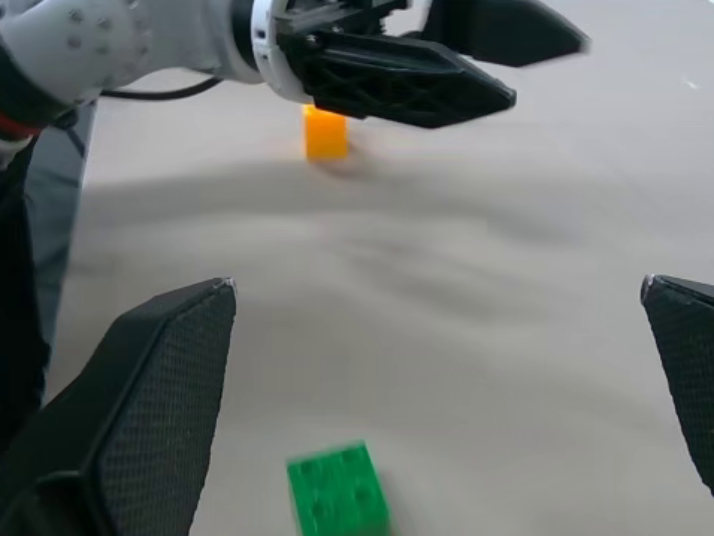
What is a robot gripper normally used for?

It is used for grasping, holding and moving objects.

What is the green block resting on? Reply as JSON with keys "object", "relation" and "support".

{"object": "green block", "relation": "on", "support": "table"}

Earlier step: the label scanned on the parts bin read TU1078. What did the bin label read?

The parts bin label read TU1078.

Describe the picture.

A wrist camera view shows black gripper fingers over a pale tabletop with a green block and an orange block, while another robot arm with a black gripper reaches in from the upper left.

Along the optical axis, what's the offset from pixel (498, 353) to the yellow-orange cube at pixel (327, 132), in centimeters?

Roughly 12.3 centimeters.

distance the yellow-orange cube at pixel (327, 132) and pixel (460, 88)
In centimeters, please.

Roughly 21.9 centimeters.

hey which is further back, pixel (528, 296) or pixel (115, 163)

Pixel (115, 163).

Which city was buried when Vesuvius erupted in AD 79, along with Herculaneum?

Pompeii was buried by the eruption along with Herculaneum.

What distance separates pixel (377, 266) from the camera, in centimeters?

Roughly 34.6 centimeters.

